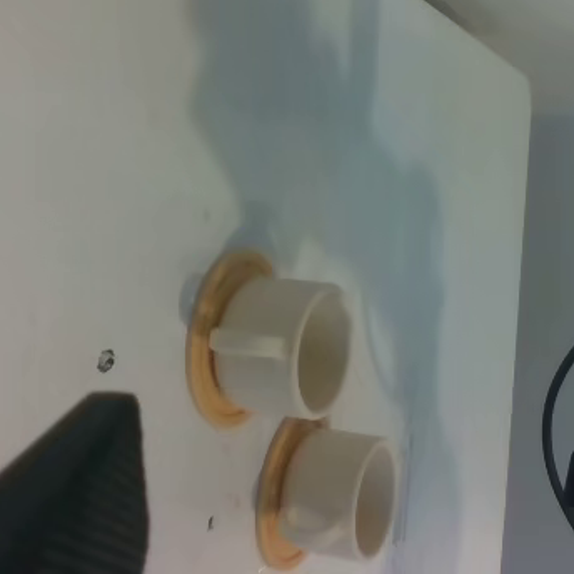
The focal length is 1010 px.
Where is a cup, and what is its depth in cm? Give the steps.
Location: (281, 339)
Opposite edges: (272, 416), (285, 280)
Size in pixels = √((285 − 272)² + (416 − 280)²) = 137 px
True size ≈ 5.2 cm
Distance from the camera = focal length × true size ÷ size in pixels = 1010 × 5.2 ÷ 137 = 38.3 cm
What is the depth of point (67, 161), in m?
0.299
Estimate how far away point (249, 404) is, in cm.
38.7
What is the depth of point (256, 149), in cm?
41.0
